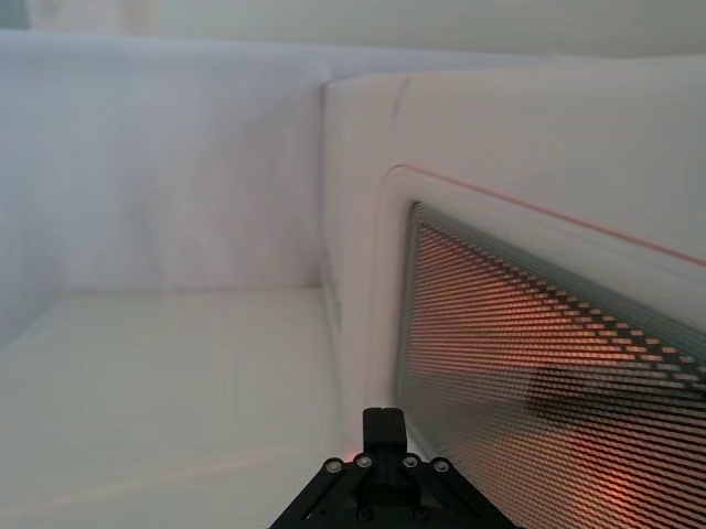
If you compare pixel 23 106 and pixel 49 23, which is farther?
pixel 49 23

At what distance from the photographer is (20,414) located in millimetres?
351

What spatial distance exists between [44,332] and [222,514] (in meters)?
0.315

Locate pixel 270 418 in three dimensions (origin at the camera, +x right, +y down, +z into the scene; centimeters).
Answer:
(-7.2, 12.8, 36.5)

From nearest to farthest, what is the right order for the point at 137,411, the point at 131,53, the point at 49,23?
the point at 137,411 → the point at 131,53 → the point at 49,23

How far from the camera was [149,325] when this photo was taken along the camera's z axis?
1.581ft

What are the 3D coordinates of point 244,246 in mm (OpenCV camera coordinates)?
(-141, -23, 550)

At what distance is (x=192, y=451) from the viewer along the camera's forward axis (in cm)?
32.9

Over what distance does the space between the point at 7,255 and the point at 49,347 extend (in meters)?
0.162

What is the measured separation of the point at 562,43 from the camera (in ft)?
2.059

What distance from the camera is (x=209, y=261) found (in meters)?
0.552

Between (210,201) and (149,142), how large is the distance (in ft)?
0.299

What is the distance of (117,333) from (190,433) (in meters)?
0.184

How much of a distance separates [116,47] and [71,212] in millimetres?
193

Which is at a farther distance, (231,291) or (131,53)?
(231,291)

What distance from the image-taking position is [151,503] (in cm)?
28.8

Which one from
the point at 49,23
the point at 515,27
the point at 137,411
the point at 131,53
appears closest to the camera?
the point at 137,411

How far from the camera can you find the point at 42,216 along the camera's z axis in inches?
19.86

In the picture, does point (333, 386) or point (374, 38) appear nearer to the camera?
point (333, 386)

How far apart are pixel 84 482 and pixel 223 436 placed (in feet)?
0.311

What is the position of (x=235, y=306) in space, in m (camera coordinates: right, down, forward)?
(-0.147, 0.051, 0.529)

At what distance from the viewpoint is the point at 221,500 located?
0.293 metres

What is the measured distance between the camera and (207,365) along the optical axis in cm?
42.4
